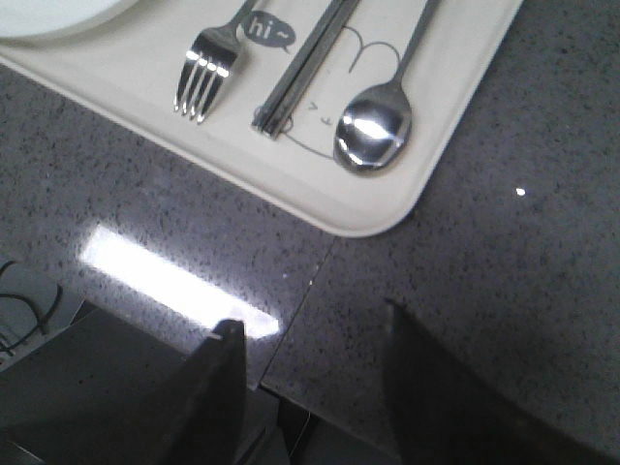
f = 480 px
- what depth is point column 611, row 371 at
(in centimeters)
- 23.0 centimeters.
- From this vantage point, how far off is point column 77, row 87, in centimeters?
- 25.9 centimeters.
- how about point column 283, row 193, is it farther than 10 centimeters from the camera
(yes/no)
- Yes.
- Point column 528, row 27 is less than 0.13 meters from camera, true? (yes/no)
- No.
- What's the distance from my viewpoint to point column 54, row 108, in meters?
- 0.263 meters.
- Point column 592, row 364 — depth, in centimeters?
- 23.1 centimeters.
